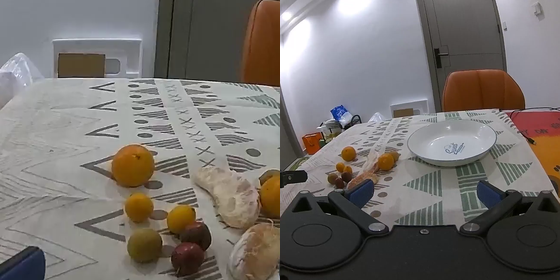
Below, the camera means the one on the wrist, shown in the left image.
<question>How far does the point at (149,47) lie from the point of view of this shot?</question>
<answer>About 1835 millimetres</answer>
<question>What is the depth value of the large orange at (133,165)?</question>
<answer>About 345 millimetres</answer>
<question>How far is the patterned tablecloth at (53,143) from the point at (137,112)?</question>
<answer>About 143 millimetres</answer>
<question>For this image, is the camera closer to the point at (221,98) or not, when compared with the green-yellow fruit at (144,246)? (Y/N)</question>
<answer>N</answer>
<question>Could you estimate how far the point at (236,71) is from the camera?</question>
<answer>About 1889 millimetres</answer>
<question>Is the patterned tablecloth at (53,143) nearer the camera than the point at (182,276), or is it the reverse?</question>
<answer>The point at (182,276)</answer>
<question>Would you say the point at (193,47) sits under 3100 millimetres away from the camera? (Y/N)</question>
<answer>Y</answer>
